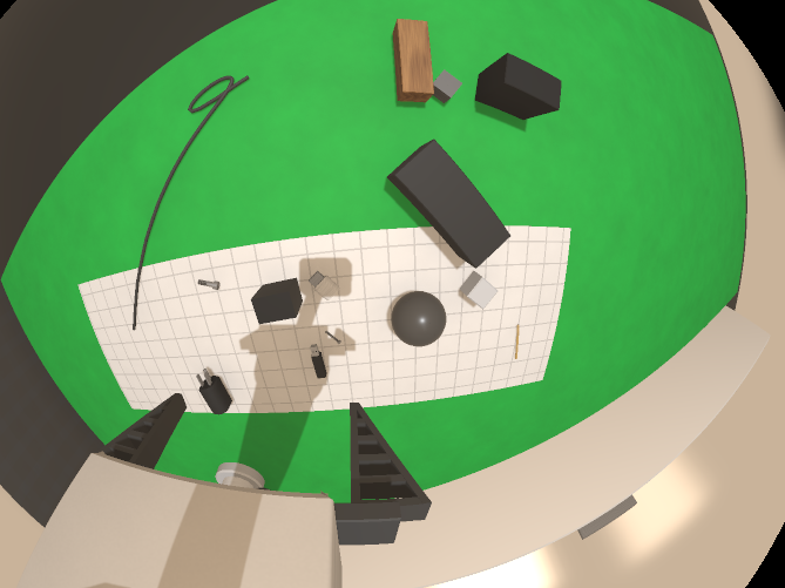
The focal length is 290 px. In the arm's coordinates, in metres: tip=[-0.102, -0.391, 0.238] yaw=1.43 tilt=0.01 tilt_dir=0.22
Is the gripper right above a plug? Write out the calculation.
Plug: pixel (324, 285)
Where the gripper would land: (313, 268)
Error right in the picture ≈ 0.011 m
Error up in the picture ≈ -0.016 m
Picture right, in the arm's axes = (cos(yaw), sin(yaw)) = (cos(1.43), sin(1.43)) = (0.140, 0.990)
Picture up, in the arm's axes = (-sin(yaw), cos(yaw)) = (-0.990, 0.140)
Move = error right · picture right + error up · picture up = 0.011 · (0.140, 0.990) + (-0.016) · (-0.990, 0.140) = (0.017, 0.009) m
Target = tip + move = (-0.102, -0.391) + (0.017, 0.009) = (-0.085, -0.382) m
Length of the move = √(0.017² + 0.009²) = 0.019 m
Lined up (within 0.02 m)? 0.019 < 0.02, so yes
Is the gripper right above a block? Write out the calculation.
Block: pixel (277, 301)
Where the gripper would land: (313, 268)
Error right in the picture ≈ -0.031 m
Error up in the picture ≈ -0.019 m
Picture right, in the arm's axes = (cos(yaw), sin(yaw)) = (cos(1.43), sin(1.43)) = (0.140, 0.990)
Picture up, in the arm's axes = (-sin(yaw), cos(yaw)) = (-0.990, 0.140)
Move = error right · picture right + error up · picture up = -0.031 · (0.140, 0.990) + (-0.019) · (-0.990, 0.140) = (0.014, -0.033) m
Target = tip + move = (-0.102, -0.391) + (0.014, -0.033) = (-0.088, -0.424) m
Length of the move = √(0.014² + (-0.033)²) = 0.036 m
Lined up (within 0.02 m)? 0.036 ≥ 0.02, so no
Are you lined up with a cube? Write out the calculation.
Cube: pixel (478, 290)
Where the gripper would land: (313, 268)
Error right in the picture ≈ 0.169 m
Error up in the picture ≈ -0.013 m
Picture right, in the arm's axes = (cos(yaw), sin(yaw)) = (cos(1.43), sin(1.43)) = (0.140, 0.990)
Picture up, in the arm's axes = (-sin(yaw), cos(yaw)) = (-0.990, 0.140)
Move = error right · picture right + error up · picture up = 0.169 · (0.140, 0.990) + (-0.013) · (-0.990, 0.140) = (0.037, 0.165) m
Target = tip + move = (-0.102, -0.391) + (0.037, 0.165) = (-0.065, -0.226) m
Length of the move = √(0.037² + 0.165²) = 0.169 m
Lined up (within 0.02 m)? 0.169 ≥ 0.02, so no
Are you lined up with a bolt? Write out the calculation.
Bolt: pixel (210, 284)
Where the gripper would land: (313, 268)
Error right in the picture ≈ -0.116 m
Error up in the picture ≈ -0.012 m
Picture right, in the arm's axes = (cos(yaw), sin(yaw)) = (cos(1.43), sin(1.43)) = (0.140, 0.990)
Picture up, in the arm's axes = (-sin(yaw), cos(yaw)) = (-0.990, 0.140)
Move = error right · picture right + error up · picture up = -0.116 · (0.140, 0.990) + (-0.012) · (-0.990, 0.140) = (-0.004, -0.117) m
Target = tip + move = (-0.102, -0.391) + (-0.004, -0.117) = (-0.106, -0.508) m
Length of the move = √((-0.004)² + (-0.117)²) = 0.117 m
Lined up (within 0.02 m)? 0.117 ≥ 0.02, so no
